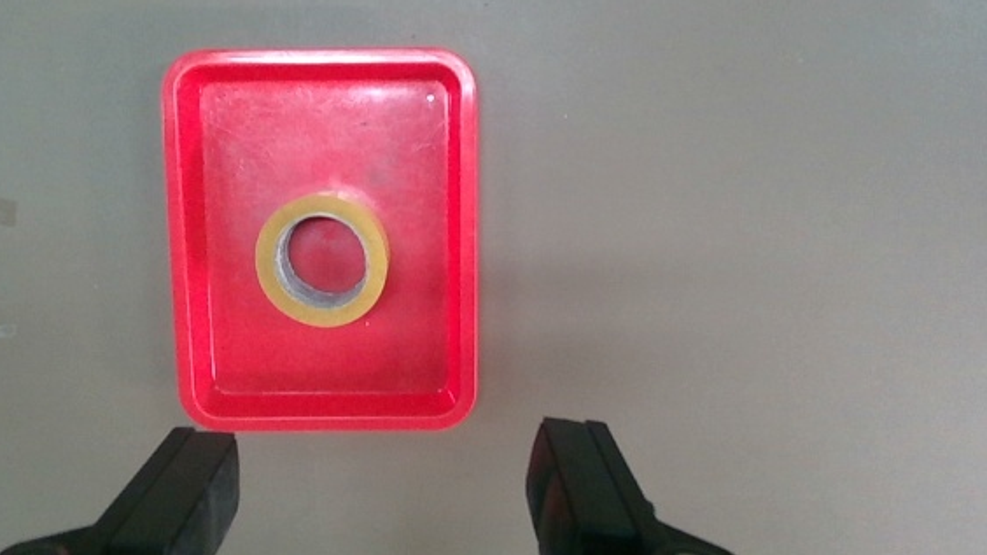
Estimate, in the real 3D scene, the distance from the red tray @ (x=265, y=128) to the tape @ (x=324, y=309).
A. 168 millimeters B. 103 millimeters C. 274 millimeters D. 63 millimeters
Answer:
A
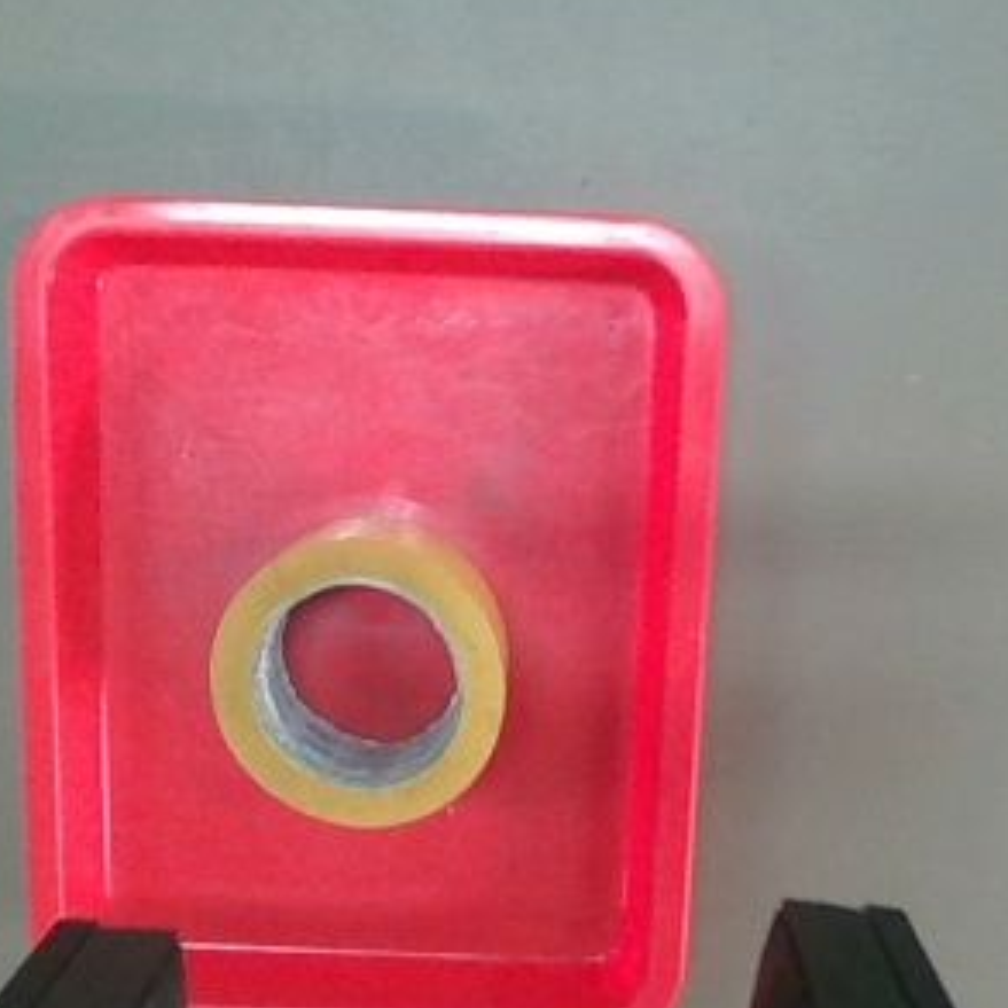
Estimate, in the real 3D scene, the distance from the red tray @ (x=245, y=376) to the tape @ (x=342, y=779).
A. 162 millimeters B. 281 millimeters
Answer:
A
